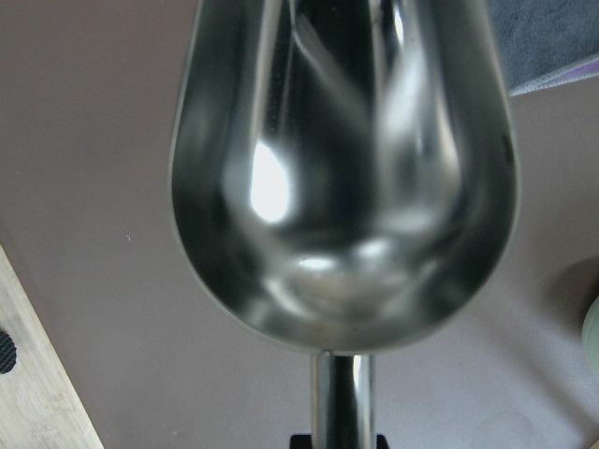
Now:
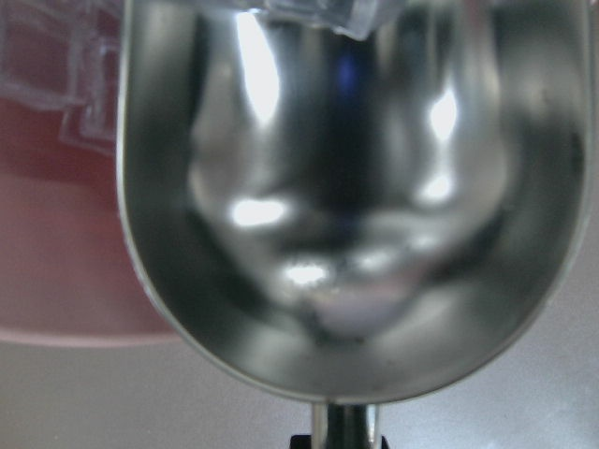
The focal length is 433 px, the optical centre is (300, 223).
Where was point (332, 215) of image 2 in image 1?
moved
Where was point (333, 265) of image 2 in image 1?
moved
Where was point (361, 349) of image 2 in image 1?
moved
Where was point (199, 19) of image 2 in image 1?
out of view
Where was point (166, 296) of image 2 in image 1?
on the gripper
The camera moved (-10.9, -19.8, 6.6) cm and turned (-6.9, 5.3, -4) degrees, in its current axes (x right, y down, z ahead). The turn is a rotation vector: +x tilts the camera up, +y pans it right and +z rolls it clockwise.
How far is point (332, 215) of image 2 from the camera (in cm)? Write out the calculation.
Same point in image 1: it moved, so can't triangulate
Depth by eye ≈ 10.4 cm
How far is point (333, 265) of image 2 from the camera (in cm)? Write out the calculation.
Same point in image 1: it moved, so can't triangulate
Depth by eye ≈ 10.3 cm
